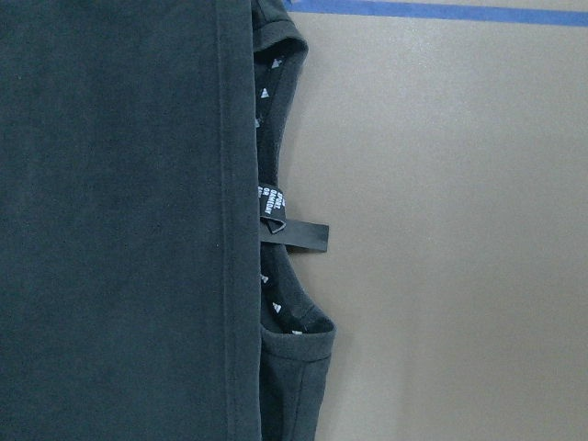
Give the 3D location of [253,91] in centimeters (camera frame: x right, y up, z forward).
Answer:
(-2.6, 7.9, 26.2)

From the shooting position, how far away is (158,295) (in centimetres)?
25.0

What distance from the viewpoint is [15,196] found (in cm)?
25.8

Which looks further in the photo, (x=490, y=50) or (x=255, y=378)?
(x=490, y=50)

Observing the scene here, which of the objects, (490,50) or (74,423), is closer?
(74,423)

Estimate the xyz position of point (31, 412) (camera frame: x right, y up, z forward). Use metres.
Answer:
(-0.152, -0.111, 0.243)

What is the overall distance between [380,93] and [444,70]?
4.3 cm

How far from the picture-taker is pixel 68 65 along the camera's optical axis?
10.51 inches

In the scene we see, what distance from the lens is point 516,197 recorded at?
0.263 metres

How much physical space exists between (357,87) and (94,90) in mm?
166

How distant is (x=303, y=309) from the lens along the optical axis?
0.820 feet

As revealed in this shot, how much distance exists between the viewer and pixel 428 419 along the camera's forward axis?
249 millimetres

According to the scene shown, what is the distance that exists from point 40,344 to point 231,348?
0.370 feet

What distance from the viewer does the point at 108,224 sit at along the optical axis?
0.256 m

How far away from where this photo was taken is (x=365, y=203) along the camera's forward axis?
0.263 metres

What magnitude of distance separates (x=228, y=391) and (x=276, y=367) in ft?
0.100

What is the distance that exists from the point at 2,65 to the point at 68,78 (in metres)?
0.043

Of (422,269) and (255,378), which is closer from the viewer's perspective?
(255,378)

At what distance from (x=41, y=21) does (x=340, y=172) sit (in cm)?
21.3

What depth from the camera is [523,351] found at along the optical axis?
0.829ft

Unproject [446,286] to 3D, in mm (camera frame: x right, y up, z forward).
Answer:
(91, -41, 257)
